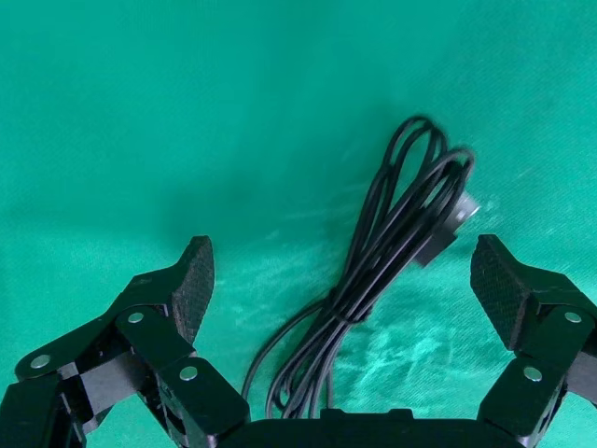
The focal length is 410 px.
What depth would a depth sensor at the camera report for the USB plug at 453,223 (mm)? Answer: Depth: 156 millimeters.
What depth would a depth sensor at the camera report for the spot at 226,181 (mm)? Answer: Depth: 157 millimeters.
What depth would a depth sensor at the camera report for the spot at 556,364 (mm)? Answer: Depth: 79 millimeters.
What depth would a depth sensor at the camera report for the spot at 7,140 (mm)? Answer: Depth: 152 millimeters.
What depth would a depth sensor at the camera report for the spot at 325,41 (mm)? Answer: Depth: 145 millimeters.
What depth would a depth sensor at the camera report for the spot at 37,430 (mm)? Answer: Depth: 72 millimeters.
